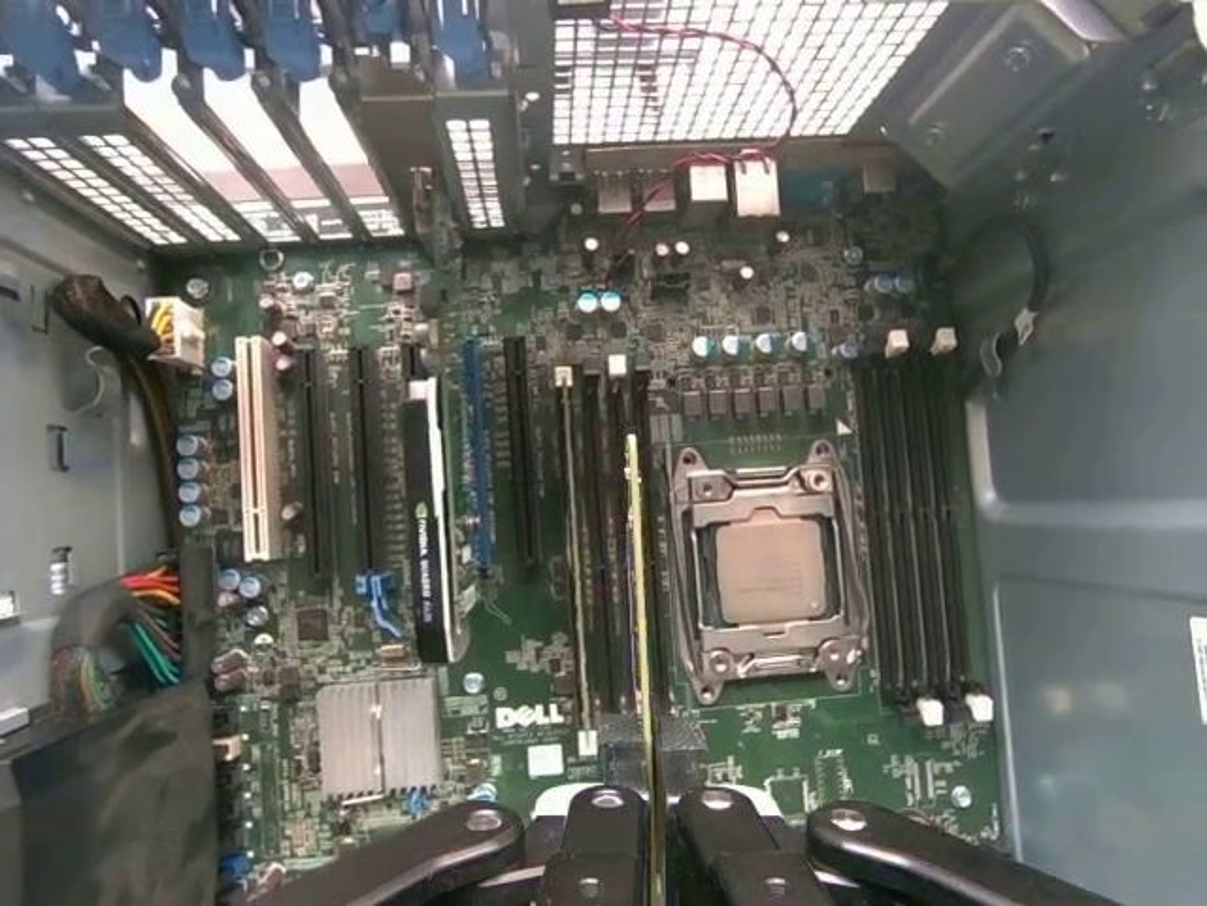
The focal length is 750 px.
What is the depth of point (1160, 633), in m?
0.221
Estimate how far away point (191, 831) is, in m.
0.244
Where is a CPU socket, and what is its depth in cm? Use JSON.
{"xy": [768, 584], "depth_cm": 29.8}
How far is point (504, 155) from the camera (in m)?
0.236
